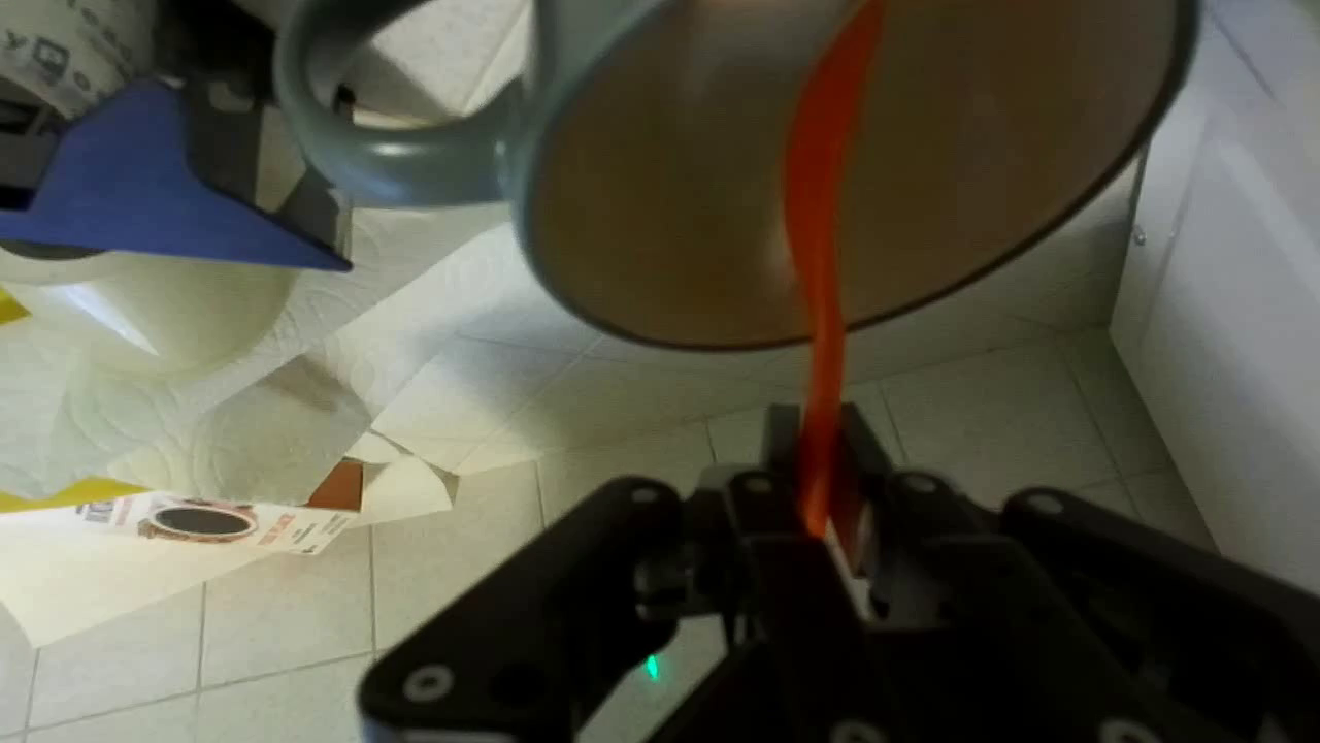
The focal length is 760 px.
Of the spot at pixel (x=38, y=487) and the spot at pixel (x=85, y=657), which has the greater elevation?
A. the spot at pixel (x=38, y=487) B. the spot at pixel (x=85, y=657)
A. the spot at pixel (x=38, y=487)

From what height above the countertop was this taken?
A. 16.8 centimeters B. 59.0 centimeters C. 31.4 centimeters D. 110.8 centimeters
A. 16.8 centimeters

